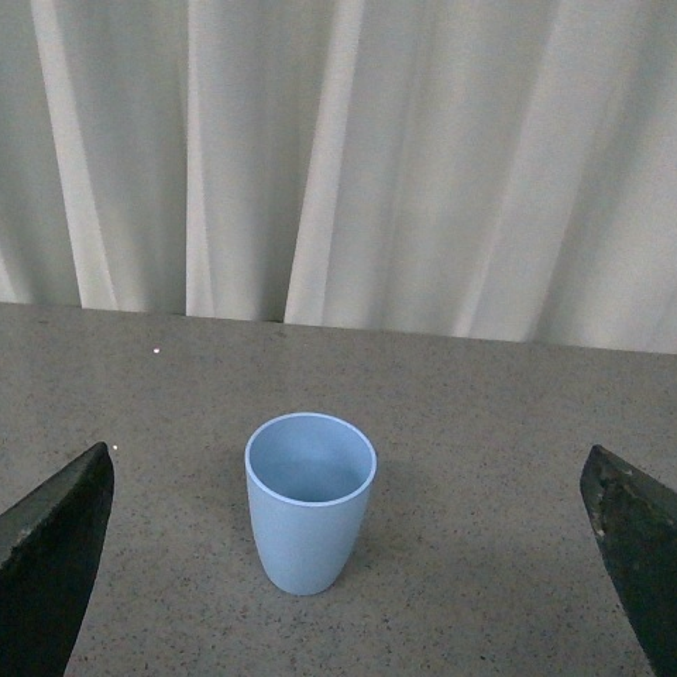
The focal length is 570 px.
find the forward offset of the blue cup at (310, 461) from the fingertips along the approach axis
about 22 cm
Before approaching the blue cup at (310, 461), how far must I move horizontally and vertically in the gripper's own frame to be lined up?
right 1 cm and down 19 cm
